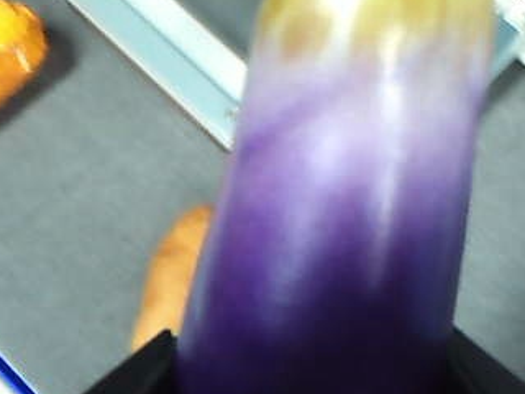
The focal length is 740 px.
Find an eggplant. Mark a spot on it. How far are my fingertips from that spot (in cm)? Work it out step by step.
Where the fingertips would meet: at (307, 351), depth ≈ 12.3 cm
Eggplant: at (319, 322), depth ≈ 9.0 cm
Ahead = object depth - fingertip depth = 9.0 - 12.3 = -3.3 cm
Right of the fingertips ≈ 0.1 cm
Down from the fingertips ≈ -1.1 cm
Distance = √(ahead² + right² + down²) = √((-3.3)² + 0.1² + (-1.1)²) = 3.5 cm
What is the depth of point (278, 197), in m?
0.094
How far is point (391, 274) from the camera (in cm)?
9.2
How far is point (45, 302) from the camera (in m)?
0.383
